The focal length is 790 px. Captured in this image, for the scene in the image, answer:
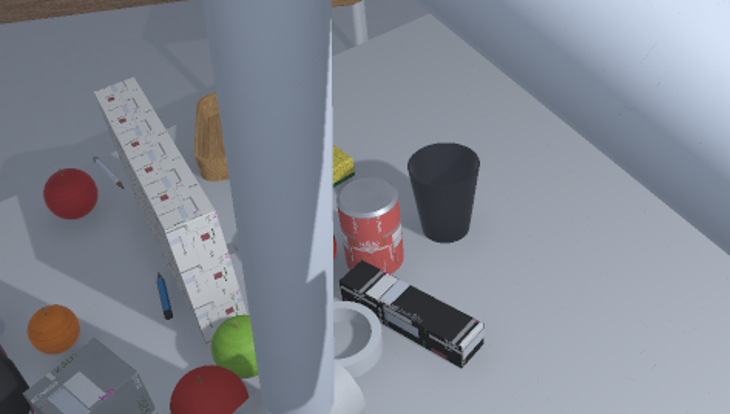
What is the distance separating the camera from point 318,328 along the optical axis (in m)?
0.585

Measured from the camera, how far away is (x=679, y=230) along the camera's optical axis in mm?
1001

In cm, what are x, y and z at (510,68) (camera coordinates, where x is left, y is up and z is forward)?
(-5.3, 5.0, 29.6)

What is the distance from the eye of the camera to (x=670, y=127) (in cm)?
26.7

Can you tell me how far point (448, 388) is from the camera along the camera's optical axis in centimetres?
85.4

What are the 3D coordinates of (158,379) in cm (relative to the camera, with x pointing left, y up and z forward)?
(24.3, -20.1, 90.0)

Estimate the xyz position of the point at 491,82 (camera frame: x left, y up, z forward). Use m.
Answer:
(-0.201, 0.198, 1.295)

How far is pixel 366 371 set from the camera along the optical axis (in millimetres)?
880

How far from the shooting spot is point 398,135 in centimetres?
121.4

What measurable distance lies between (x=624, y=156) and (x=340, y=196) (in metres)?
0.670

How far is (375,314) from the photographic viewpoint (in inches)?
36.58

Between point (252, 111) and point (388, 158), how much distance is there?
0.757m

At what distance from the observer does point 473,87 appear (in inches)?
50.81

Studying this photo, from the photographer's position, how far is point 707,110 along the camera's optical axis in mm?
261
